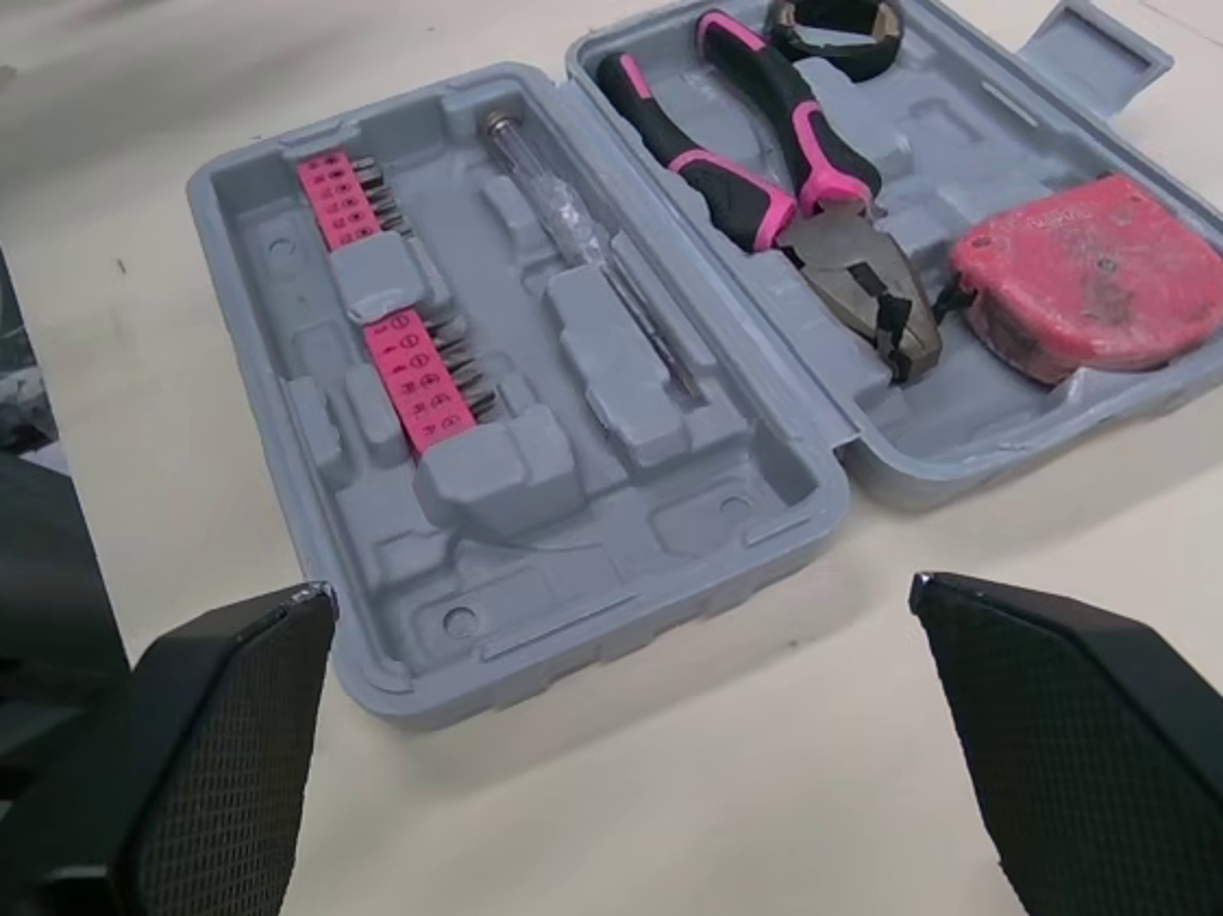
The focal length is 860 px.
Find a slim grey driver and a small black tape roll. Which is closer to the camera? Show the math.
Slim grey driver: pixel (562, 207), depth: about 24.6 cm
Small black tape roll: pixel (845, 59), depth: about 27.2 cm
Compare the depths: 24.6 < 27.2
Answer: slim grey driver
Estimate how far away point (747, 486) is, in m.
0.198
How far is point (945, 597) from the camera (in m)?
0.092
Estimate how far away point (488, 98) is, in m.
0.274
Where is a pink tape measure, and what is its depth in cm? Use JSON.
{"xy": [1095, 270], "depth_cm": 20.7}
